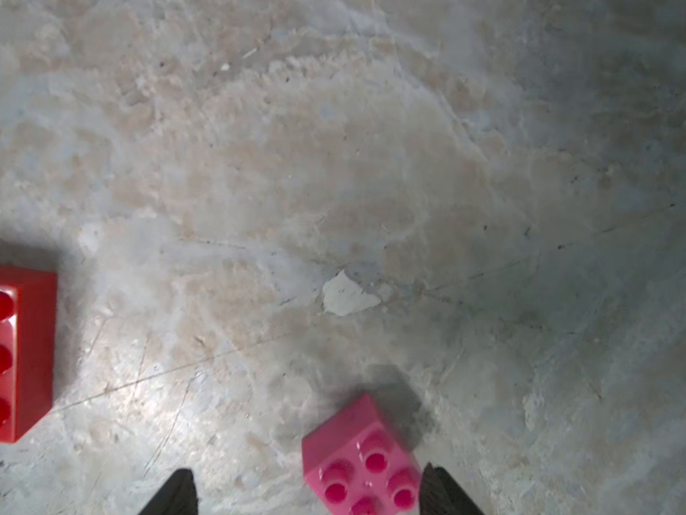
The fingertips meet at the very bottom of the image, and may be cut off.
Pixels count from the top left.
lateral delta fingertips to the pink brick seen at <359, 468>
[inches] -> 0.8 right
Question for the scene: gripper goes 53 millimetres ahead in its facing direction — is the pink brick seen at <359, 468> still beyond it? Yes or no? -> No
